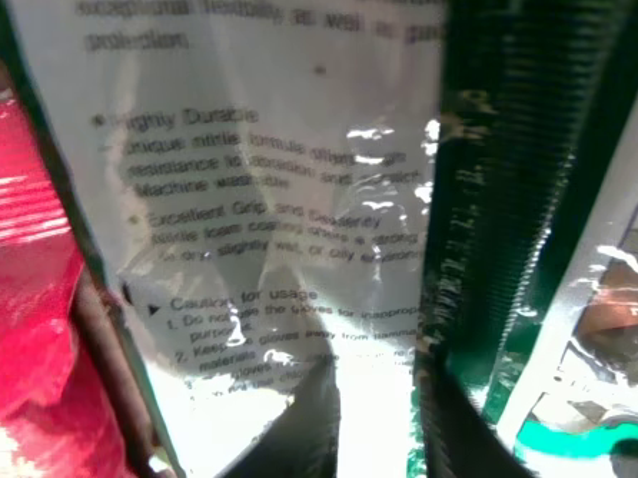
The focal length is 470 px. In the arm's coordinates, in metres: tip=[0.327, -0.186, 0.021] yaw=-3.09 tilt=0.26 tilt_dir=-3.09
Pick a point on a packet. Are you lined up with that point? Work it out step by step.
Packet: pixel (226, 83)
Going straight down, the gripper lands at: (370, 385)
Gap right in the image ≈ -0.021 m
Gap up in the image ≈ 0.060 m
Image right, in the arm's axes = (cos(yaw), sin(yaw)) = (cos(-3.09), sin(-3.09)) = (-0.999, -0.052)
Image up, in the arm's axes = (-sin(yaw), cos(yaw)) = (0.052, -0.999)
Move = gap right × image right + gap up × image up = -0.021 × (-0.999, -0.052) + 0.060 × (0.052, -0.999) = (0.024, -0.059) m
Target = tip + move = (0.327, -0.186) + (0.024, -0.059) = (0.351, -0.245) m
Distance to move = √(0.024² + (-0.059)²) = 0.064 m
Lined up (within 0.02 m)? 0.064 ≥ 0.02, so no
